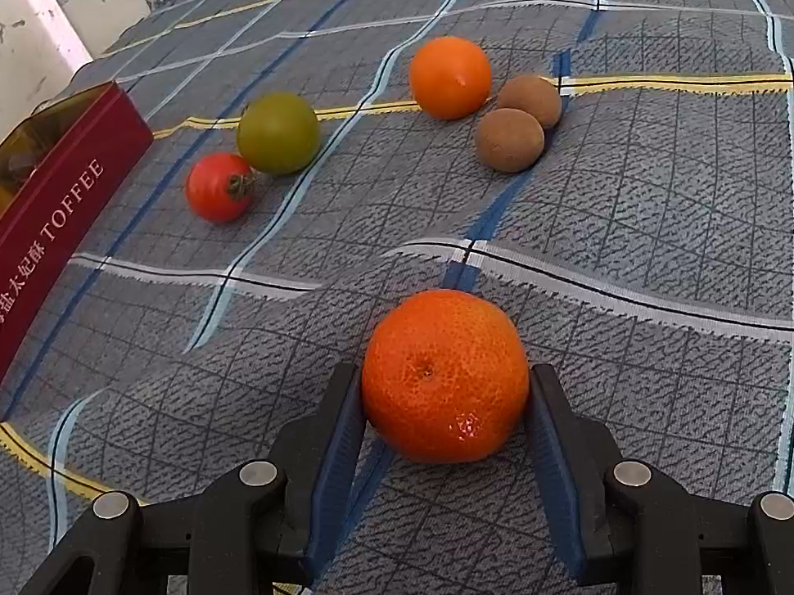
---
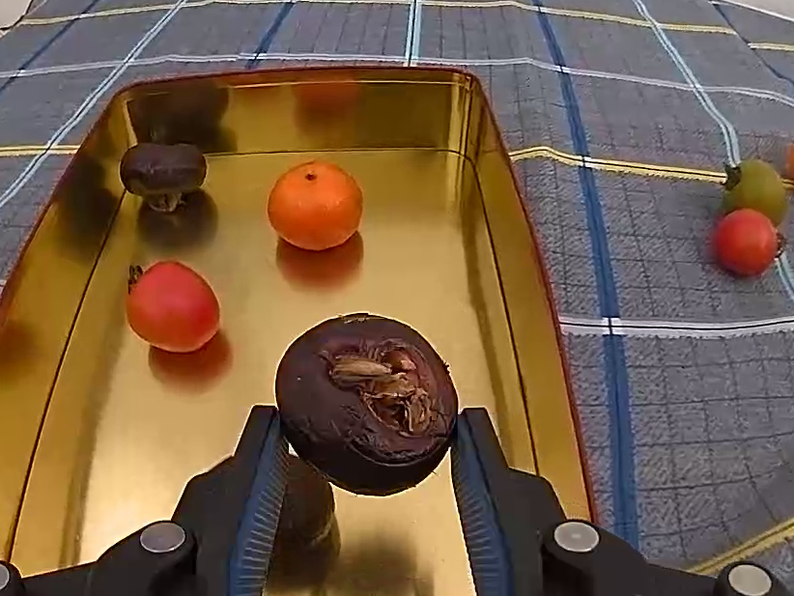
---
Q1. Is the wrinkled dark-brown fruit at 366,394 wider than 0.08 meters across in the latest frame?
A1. No

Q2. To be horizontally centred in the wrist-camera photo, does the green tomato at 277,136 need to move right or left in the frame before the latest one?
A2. right

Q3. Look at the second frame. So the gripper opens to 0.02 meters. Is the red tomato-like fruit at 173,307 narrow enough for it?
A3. No

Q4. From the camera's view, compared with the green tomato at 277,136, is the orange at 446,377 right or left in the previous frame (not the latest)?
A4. right

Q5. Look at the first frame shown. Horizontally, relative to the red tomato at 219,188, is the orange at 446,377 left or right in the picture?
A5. right

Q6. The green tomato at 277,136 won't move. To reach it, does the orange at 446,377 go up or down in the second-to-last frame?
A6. up

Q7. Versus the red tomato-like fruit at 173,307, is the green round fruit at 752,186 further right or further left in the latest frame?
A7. right

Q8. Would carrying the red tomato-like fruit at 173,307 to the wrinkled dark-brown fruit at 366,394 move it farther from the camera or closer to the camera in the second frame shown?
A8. closer

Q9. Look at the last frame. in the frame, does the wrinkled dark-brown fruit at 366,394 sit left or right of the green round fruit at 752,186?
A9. left

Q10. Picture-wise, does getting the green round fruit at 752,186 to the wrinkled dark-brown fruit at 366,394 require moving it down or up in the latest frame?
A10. down

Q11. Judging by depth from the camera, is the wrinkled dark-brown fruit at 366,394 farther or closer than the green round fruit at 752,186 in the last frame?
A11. closer

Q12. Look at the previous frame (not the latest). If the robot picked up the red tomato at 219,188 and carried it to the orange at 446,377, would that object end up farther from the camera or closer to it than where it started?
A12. closer

